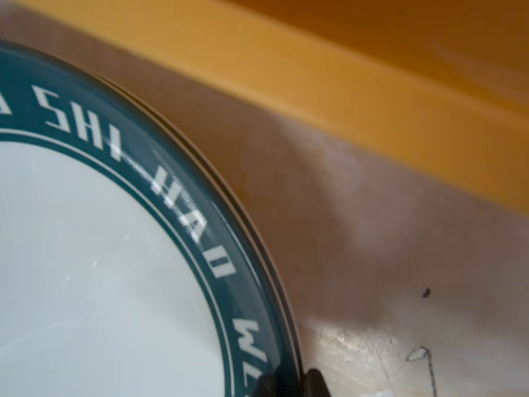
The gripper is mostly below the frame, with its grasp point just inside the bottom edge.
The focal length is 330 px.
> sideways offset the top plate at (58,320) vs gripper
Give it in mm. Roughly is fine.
left 80
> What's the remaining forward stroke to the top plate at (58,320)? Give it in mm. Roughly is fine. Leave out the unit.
27
